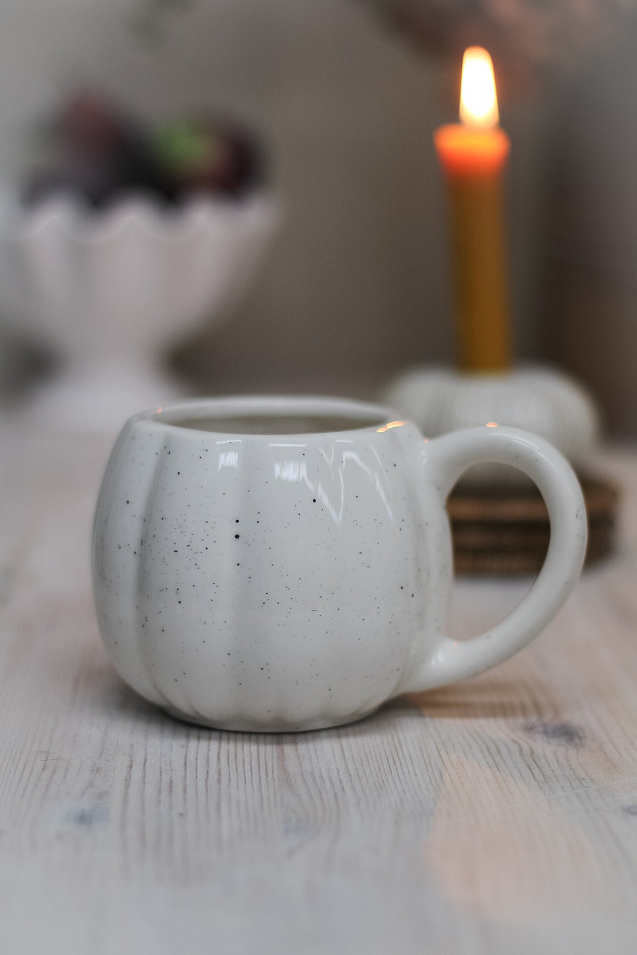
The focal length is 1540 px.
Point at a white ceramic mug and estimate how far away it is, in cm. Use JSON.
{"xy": [303, 558], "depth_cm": 42.2}
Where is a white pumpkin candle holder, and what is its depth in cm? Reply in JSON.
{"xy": [500, 406], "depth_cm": 58.2}
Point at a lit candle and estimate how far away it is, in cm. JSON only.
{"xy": [476, 216], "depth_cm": 58.5}
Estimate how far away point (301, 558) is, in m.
0.422
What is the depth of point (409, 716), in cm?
45.2
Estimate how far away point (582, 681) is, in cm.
48.0
